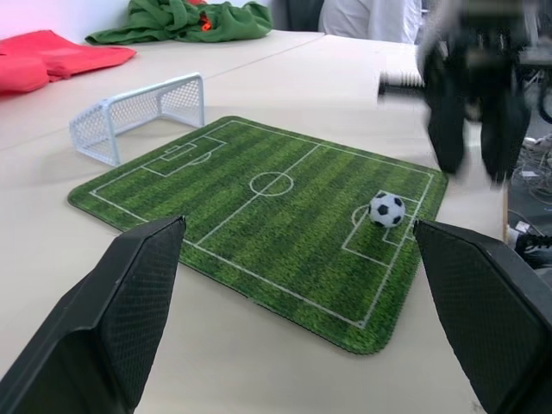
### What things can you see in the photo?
A toy goal, a small ball on a mat printed like a sports pitch, red and green cloth, and a blurry dark gripper-like object in the background.

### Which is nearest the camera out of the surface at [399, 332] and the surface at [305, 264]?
The surface at [399, 332]

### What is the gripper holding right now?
Nothing

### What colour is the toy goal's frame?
White or pale blue

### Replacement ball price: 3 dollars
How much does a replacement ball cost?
3 dollars

